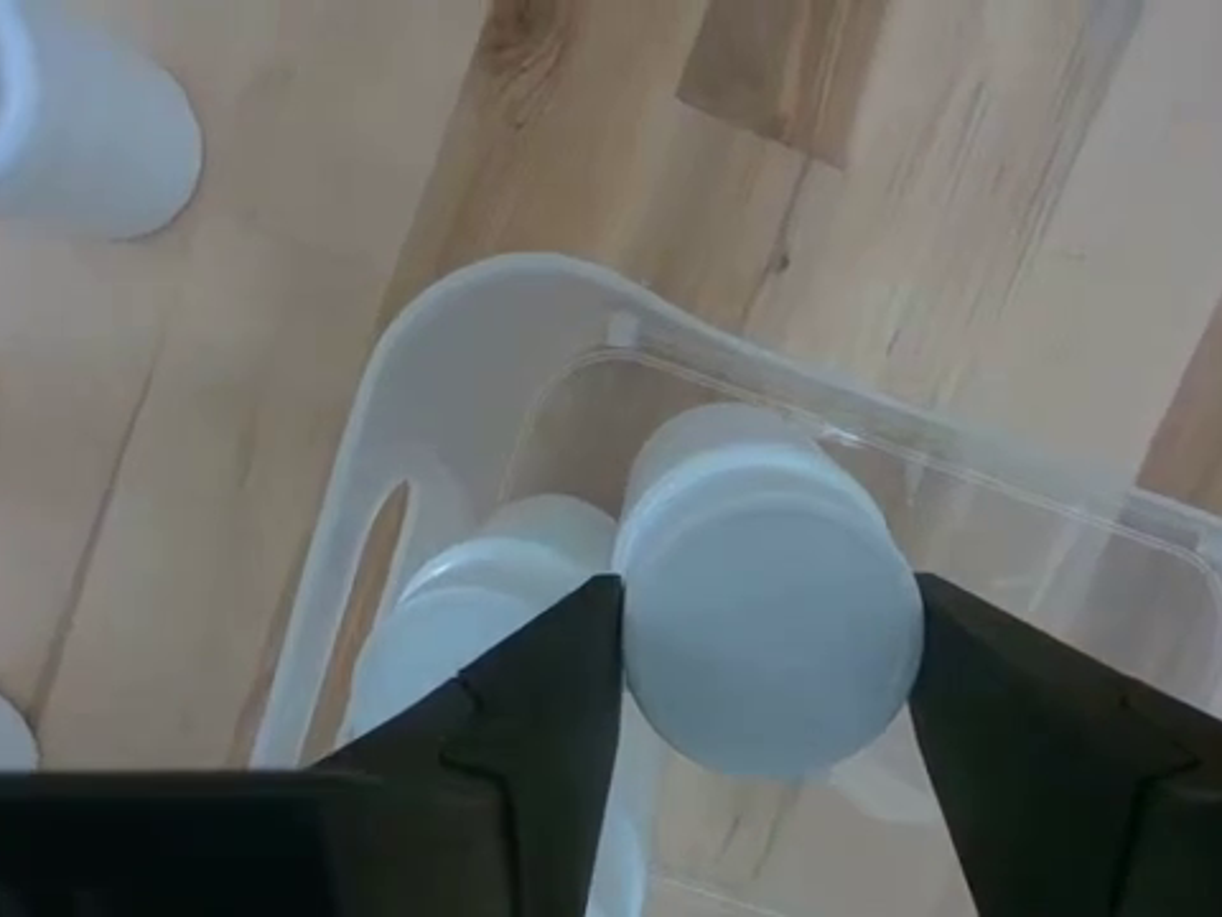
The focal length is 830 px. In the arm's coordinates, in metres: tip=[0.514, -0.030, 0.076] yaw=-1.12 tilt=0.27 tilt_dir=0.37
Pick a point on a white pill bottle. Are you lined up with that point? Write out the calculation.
White pill bottle: pixel (765, 615)
Spot straight below the gripper: (762, 608)
Error right in the image ~ -0.001 m
Error up in the image ~ 0.003 m
Image right, in the arm's axes = (cos(yaw), sin(yaw)) = (cos(-1.12), sin(-1.12)) = (0.436, -0.900)
Image up, in the arm's axes = (-sin(yaw), cos(yaw)) = (0.900, 0.436)
Move = error right * image right + error up * image up = -0.001 * (0.436, -0.900) + 0.003 * (0.900, 0.436) = (0.002, 0.002) m
Goal = tip + move = (0.514, -0.030) + (0.002, 0.002) = (0.516, -0.028) m
Length of the move = sqrt(0.002**2 + 0.002**2) = 0.003 m
Lined up (within 0.02 m)? 0.003 < 0.02, so yes
